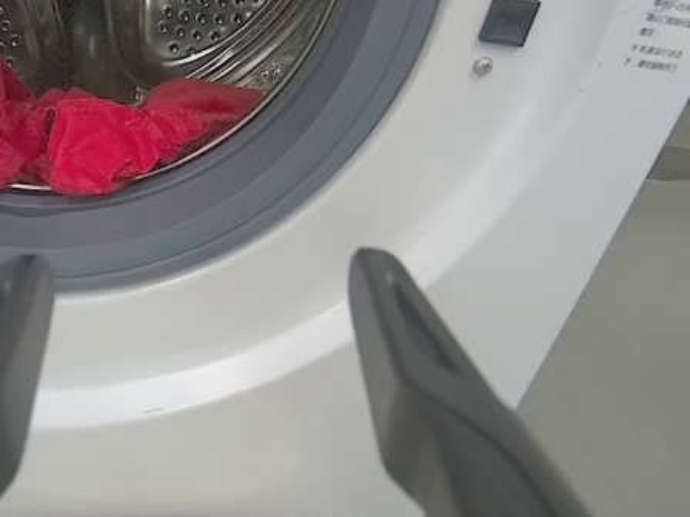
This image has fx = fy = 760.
### distance from camera to the point at (681, 17)?
32.9 cm

### distance from camera to the point at (592, 471)?
77.4 cm

### distance from camera to the point at (108, 119)?
37.2 cm

### distance from camera to the point at (278, 254)?
37.3 cm

### distance from camera to the point at (200, 220)?
34.7 cm

### distance from camera to the point at (353, 76)?
32.2 cm

### What's the depth of the point at (237, 317) in this frame?
38.8 cm

### Please estimate how far the point at (278, 254) lies from the point at (237, 317).
4.1 cm

